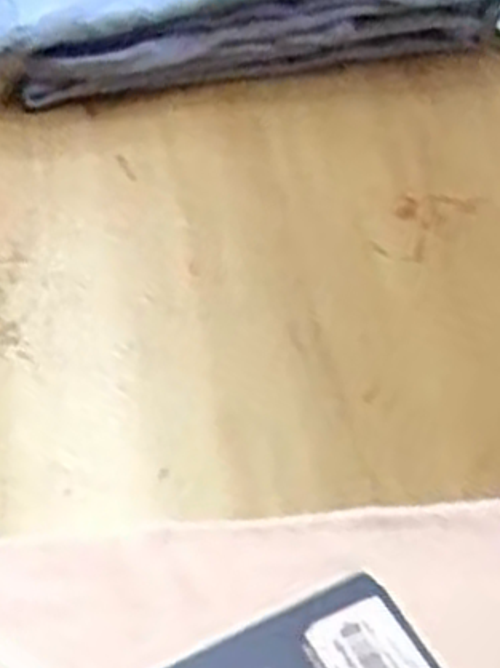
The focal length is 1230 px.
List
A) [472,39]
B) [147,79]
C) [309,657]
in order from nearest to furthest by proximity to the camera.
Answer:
[309,657] → [147,79] → [472,39]

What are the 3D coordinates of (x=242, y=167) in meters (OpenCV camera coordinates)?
(-0.004, -0.085, 0.627)

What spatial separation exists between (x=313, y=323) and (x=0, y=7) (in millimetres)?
224

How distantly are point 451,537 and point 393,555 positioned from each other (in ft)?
0.076

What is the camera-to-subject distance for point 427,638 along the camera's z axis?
44.1 centimetres

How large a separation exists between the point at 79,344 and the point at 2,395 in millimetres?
45

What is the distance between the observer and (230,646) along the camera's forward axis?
0.423 meters

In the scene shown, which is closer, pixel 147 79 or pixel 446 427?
pixel 446 427

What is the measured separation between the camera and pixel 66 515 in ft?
1.536

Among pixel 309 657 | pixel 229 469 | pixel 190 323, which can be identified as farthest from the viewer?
pixel 190 323

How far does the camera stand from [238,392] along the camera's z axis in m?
0.527

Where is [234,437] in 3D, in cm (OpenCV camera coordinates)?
(-0.7, 4.3, 51.0)

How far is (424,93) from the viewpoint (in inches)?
26.51

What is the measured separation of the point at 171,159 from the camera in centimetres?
61.7

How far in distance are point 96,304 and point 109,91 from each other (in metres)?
0.145

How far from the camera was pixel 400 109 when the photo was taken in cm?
66.5

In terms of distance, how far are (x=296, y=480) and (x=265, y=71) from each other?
0.834 ft

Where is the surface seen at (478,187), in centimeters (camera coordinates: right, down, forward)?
(11.4, -7.3, 62.6)

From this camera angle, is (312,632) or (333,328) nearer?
(312,632)

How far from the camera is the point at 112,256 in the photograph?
1.870 feet

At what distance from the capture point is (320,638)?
43.1 centimetres

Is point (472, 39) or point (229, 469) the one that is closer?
point (229, 469)
